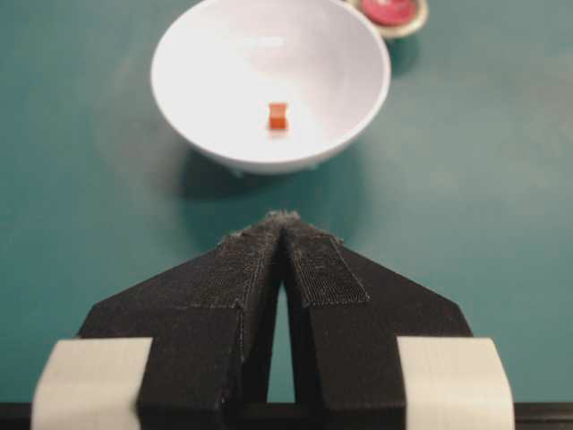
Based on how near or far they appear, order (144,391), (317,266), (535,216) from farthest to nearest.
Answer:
(535,216), (317,266), (144,391)

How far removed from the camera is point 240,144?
13.09 inches

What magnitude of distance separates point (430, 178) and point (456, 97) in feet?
0.25

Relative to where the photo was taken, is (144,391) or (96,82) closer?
(144,391)

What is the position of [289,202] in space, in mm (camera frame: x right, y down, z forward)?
(8, -5, 321)

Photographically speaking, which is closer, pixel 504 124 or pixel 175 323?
pixel 175 323

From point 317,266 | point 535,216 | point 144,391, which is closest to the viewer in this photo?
point 144,391

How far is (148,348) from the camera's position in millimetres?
78

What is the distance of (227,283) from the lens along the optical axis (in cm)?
9.7

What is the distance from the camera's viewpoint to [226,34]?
0.34 m

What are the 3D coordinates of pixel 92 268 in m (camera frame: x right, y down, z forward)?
(-0.095, 0.030, 0.296)

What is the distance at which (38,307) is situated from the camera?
282mm

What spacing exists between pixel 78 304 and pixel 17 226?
6.5 centimetres

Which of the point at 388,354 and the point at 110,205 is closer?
the point at 388,354

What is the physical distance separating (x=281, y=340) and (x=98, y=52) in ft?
0.84

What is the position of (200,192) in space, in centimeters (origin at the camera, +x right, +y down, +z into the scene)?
(-4.3, -1.1, 32.6)

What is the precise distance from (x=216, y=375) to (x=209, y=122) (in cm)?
26.5

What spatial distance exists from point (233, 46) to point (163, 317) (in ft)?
0.94

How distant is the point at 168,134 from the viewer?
355mm

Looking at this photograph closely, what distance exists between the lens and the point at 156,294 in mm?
93

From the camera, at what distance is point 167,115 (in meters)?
0.28

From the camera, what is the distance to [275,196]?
0.32m
